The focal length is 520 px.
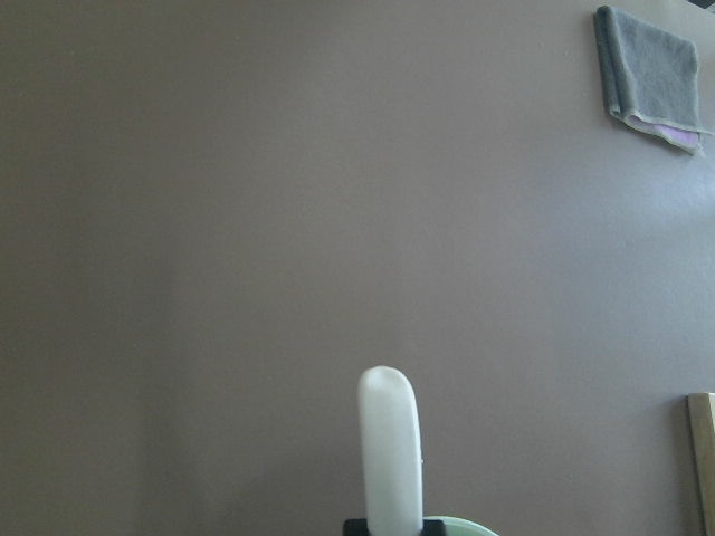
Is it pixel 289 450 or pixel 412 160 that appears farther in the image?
pixel 412 160

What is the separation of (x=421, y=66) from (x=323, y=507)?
294mm

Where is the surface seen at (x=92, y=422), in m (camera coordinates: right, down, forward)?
(-0.117, 0.067, 0.229)

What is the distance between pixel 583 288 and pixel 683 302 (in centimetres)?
11.2

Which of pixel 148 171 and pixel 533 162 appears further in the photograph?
pixel 533 162

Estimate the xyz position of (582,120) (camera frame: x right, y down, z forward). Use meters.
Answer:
(0.188, -0.126, 0.434)

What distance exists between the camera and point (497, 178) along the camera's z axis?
14.72 inches

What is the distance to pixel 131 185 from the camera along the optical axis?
0.866 feet

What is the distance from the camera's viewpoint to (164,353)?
0.819 ft

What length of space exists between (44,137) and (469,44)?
0.989 feet

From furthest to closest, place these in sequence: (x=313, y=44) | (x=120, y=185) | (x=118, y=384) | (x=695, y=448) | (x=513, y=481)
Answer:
1. (x=695, y=448)
2. (x=313, y=44)
3. (x=513, y=481)
4. (x=120, y=185)
5. (x=118, y=384)

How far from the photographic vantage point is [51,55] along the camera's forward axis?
0.265 meters

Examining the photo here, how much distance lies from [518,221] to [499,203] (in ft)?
0.063

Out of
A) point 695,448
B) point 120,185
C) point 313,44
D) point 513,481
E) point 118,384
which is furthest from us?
point 695,448

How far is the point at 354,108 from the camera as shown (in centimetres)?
33.6

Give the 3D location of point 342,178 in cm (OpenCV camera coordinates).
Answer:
(-1.0, -5.7, 31.8)

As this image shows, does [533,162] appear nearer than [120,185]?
No

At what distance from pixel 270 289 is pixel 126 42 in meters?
0.157

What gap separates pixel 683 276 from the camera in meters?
0.435

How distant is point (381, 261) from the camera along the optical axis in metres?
0.314

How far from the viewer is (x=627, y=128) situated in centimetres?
45.7

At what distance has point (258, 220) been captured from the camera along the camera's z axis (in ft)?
0.945

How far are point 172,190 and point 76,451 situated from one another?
5.20 inches
